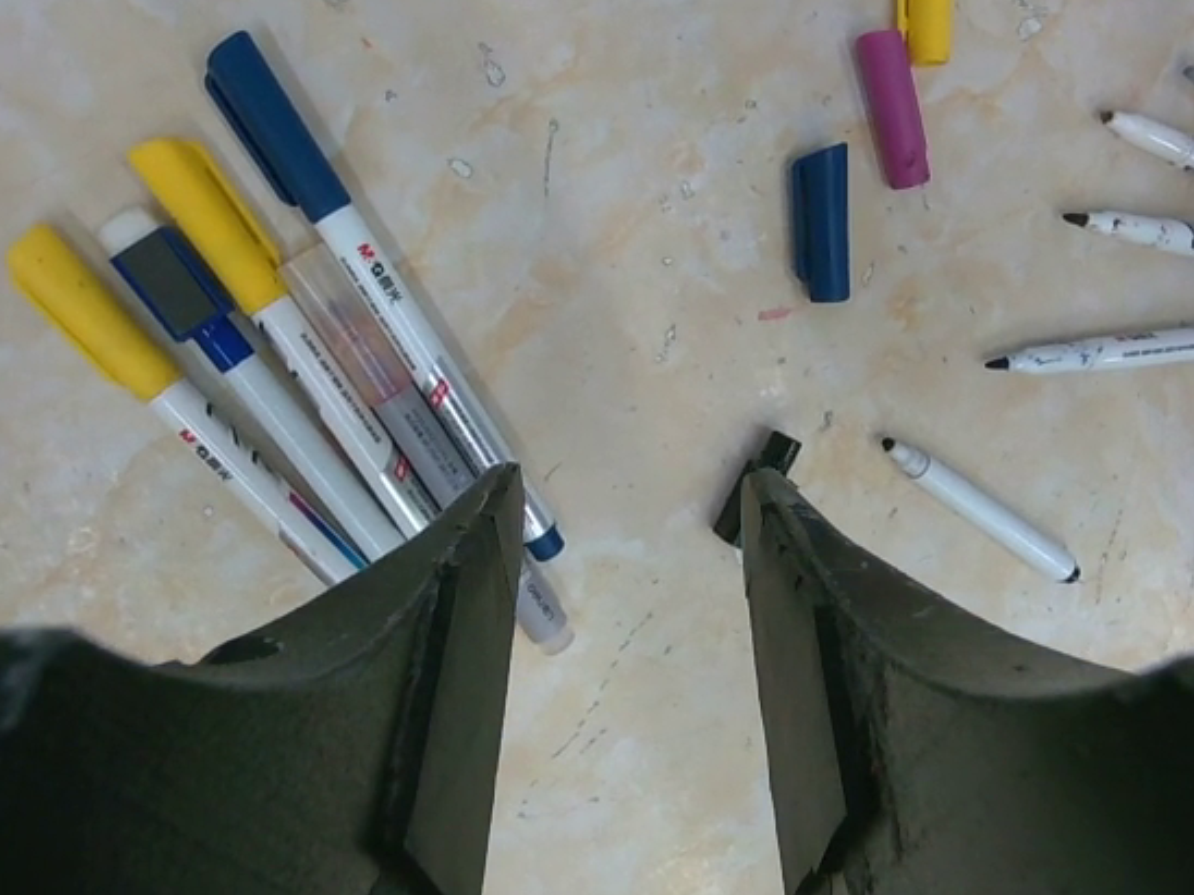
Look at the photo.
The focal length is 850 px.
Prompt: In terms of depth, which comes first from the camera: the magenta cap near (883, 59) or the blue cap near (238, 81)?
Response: blue cap

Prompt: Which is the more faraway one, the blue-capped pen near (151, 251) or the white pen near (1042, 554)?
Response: white pen

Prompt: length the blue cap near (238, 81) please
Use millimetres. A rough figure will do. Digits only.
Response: 41

